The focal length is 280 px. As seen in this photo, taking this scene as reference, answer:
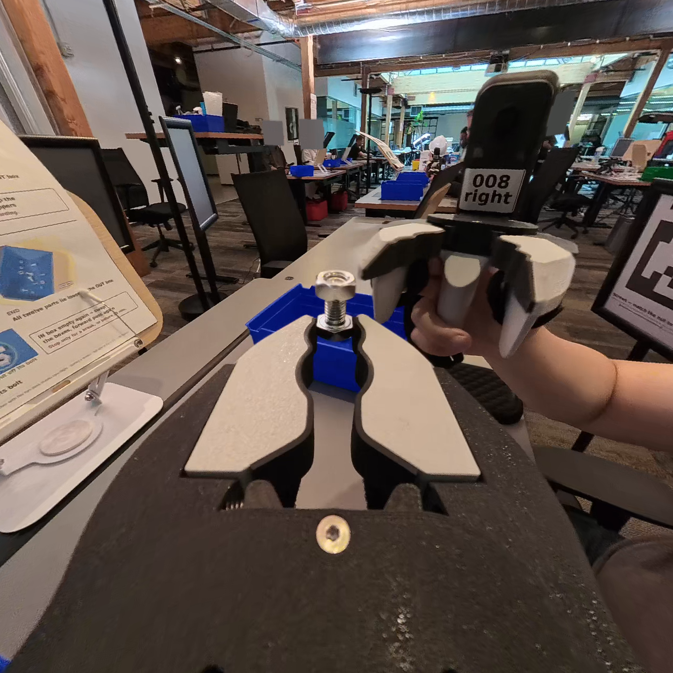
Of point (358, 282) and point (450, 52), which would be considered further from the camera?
point (450, 52)

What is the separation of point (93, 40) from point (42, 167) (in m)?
5.578

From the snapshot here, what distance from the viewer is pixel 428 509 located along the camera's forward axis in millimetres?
63

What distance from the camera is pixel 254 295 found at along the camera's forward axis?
87.1 cm

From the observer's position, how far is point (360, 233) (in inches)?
62.68

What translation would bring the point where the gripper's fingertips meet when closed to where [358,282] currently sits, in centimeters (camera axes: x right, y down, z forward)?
(8.0, -18.4, 85.5)

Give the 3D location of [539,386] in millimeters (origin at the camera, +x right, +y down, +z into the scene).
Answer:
(228, 56, 317)

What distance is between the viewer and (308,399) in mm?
82

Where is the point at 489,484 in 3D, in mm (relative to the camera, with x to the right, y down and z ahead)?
(33, 32, 62)

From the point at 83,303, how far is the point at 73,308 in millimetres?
13

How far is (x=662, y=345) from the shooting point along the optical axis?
0.595 meters

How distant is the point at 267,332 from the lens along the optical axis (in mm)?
511

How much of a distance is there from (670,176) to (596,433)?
4478 mm

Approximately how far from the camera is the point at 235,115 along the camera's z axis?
2.447 meters

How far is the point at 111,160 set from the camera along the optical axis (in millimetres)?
2799

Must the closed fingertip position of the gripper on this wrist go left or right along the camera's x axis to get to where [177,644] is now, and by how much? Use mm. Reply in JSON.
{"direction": "left", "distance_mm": 21}

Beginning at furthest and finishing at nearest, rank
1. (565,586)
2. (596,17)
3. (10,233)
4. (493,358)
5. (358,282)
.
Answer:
(596,17), (358,282), (10,233), (493,358), (565,586)

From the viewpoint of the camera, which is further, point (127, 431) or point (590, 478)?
point (590, 478)

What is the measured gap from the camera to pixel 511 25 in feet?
13.596

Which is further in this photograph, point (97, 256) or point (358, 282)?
point (358, 282)

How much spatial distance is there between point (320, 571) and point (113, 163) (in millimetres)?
3926

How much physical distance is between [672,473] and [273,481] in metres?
1.794

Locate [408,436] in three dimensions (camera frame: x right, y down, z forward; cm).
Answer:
(1.8, 2.5, 7.2)

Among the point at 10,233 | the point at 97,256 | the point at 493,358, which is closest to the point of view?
the point at 493,358

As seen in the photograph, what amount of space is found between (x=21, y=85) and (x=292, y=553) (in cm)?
522.4

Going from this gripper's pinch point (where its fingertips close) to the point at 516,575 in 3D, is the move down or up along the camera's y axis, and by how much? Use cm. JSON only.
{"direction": "down", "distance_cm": 4.6}

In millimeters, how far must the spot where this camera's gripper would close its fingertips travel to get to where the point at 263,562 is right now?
109
